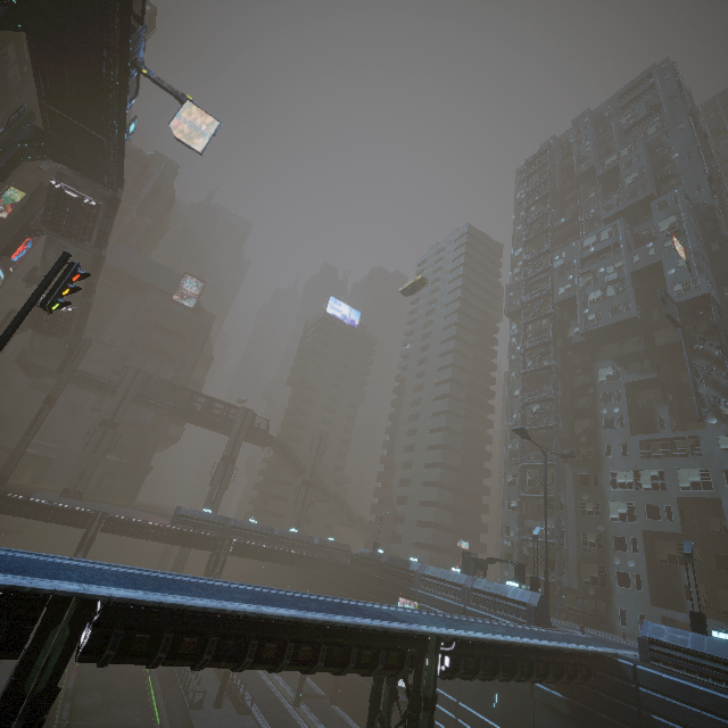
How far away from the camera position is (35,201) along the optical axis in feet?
115

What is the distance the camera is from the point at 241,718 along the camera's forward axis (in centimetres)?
2997

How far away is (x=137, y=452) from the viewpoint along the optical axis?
61.4m

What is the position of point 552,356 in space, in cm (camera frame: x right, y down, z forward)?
(2363, -93, 4569)

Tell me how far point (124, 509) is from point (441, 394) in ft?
167

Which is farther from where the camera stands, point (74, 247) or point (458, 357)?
point (458, 357)

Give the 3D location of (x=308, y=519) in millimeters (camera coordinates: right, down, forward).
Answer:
(-11197, 31512, 73875)

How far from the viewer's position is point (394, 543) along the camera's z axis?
195ft

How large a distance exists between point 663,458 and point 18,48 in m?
72.2

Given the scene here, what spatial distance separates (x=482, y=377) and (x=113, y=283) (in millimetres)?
72868

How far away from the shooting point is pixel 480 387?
2689 inches

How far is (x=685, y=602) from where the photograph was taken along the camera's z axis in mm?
30438

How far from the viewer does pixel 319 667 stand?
1285cm

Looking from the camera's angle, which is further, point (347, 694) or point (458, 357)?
point (458, 357)

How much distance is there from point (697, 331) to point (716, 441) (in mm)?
11396

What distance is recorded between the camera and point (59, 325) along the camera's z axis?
41469 mm

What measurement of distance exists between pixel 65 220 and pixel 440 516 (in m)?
57.5

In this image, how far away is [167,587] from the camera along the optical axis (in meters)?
12.0

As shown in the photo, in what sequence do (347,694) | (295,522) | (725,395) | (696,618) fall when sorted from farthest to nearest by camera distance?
(295,522), (347,694), (725,395), (696,618)

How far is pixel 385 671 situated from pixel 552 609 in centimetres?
3166

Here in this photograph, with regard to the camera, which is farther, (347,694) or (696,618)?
(347,694)

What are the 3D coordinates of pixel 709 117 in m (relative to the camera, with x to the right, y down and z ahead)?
(67.87, -48.42, 71.56)

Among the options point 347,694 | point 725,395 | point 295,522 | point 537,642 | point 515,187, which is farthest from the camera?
point 515,187
